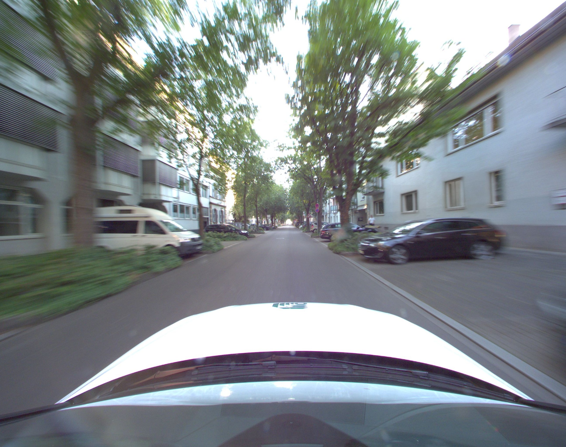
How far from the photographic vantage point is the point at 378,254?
7240 millimetres

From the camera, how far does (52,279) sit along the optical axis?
412cm

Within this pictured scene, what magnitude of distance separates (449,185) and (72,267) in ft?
52.4

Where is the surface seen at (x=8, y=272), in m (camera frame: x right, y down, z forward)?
(-5.48, 0.97, 4.16)

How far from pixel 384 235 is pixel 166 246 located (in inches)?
357

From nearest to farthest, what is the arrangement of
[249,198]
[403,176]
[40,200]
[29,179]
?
[29,179], [40,200], [403,176], [249,198]

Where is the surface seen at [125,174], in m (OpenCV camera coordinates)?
(-9.73, -2.80, 12.72)

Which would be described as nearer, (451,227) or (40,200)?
(451,227)

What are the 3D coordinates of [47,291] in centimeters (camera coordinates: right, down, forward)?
(-424, 121, 375)

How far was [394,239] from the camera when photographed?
284 inches

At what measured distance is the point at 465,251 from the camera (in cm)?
708

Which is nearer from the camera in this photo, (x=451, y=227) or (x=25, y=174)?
(x=451, y=227)

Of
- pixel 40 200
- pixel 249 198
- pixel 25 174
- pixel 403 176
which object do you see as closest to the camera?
pixel 25 174

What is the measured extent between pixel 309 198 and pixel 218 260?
22314mm

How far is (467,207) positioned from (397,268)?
291 inches

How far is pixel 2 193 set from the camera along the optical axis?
950 centimetres

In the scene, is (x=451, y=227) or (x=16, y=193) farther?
(x=16, y=193)

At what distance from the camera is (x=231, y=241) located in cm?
1954

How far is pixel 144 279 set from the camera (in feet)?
20.1

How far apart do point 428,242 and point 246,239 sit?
16272 mm

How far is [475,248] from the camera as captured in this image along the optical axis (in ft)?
23.1

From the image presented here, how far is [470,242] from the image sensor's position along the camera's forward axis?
7024 mm

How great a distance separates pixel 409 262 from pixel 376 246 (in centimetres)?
135
